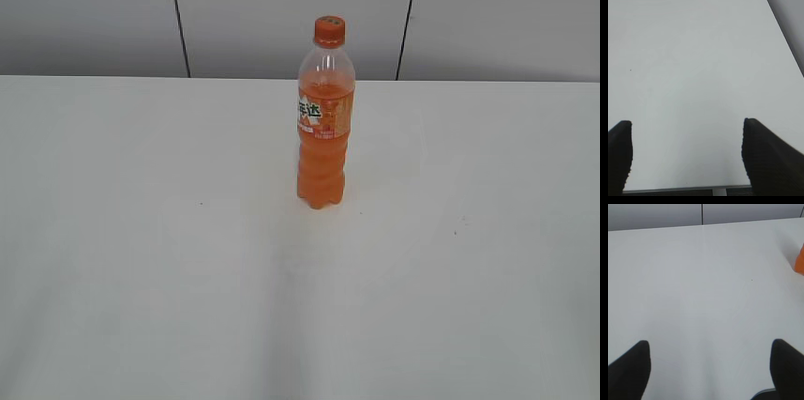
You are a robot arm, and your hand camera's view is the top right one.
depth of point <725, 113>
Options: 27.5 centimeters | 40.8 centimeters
40.8 centimeters
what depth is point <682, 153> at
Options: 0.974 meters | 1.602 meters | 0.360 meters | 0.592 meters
0.360 meters
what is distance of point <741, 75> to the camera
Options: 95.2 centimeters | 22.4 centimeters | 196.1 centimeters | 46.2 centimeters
46.2 centimeters
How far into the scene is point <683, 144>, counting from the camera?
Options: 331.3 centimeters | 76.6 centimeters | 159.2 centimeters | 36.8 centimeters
36.8 centimeters
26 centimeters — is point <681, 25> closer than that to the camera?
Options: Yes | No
No
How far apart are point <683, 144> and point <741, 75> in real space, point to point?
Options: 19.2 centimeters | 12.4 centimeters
19.2 centimeters
